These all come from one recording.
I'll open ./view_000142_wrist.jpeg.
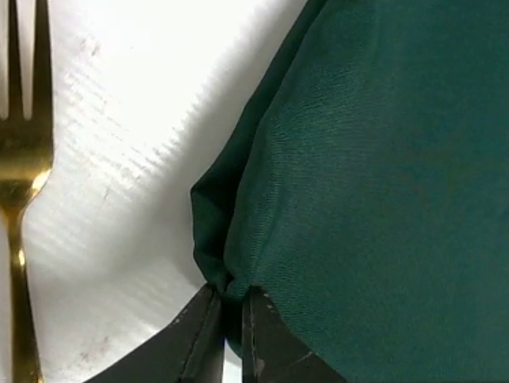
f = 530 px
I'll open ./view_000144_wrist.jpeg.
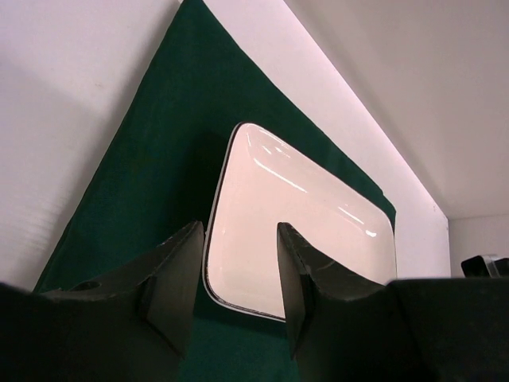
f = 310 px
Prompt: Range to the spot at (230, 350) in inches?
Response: 10.1in

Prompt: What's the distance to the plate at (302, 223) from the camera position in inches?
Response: 13.3in

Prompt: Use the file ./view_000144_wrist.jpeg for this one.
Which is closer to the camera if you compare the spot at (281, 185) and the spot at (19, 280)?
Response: The spot at (19, 280)

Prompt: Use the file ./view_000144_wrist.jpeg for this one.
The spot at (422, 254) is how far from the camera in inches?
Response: 25.2in

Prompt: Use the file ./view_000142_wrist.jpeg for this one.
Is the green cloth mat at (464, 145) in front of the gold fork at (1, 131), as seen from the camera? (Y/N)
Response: N

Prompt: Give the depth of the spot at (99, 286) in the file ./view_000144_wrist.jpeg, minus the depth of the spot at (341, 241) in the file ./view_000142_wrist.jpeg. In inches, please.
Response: -4.5in

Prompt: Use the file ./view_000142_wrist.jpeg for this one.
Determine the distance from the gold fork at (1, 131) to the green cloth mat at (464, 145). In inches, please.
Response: 6.9in

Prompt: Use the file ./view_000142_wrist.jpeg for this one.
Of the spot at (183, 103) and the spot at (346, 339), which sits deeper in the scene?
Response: The spot at (346, 339)

